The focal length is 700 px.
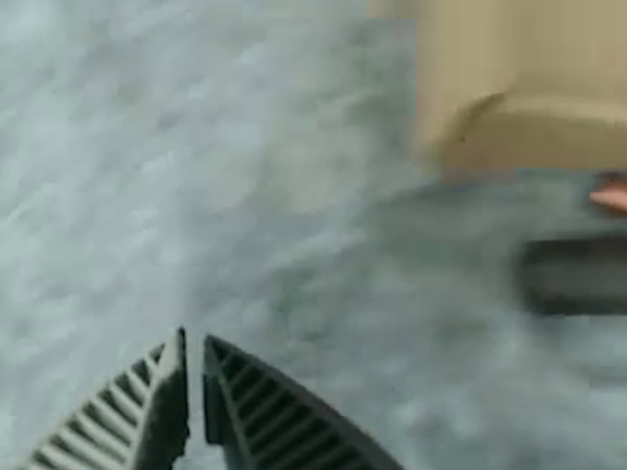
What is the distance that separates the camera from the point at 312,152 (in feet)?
0.546

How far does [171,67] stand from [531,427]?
11.7 centimetres

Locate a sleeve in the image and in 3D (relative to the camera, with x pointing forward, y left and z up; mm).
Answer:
(592, 273), at (157, -61, -9)

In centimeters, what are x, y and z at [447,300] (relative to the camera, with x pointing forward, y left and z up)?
(15.9, -3.0, -1.5)

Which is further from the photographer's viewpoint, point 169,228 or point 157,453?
point 169,228

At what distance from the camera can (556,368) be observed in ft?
0.513

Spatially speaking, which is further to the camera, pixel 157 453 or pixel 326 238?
pixel 326 238

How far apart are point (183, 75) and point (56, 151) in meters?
0.036

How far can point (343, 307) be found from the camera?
159mm

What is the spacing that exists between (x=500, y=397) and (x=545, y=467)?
17 millimetres

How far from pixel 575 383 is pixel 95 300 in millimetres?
109

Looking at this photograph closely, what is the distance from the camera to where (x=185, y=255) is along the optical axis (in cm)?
16.2

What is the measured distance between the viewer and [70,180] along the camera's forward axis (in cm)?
16.5

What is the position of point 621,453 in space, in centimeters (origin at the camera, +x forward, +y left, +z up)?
(15.4, -6.6, -4.7)

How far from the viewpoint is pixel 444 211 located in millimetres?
162

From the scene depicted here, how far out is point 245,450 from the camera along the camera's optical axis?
0.100m

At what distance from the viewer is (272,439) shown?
102mm

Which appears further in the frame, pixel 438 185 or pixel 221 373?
pixel 438 185
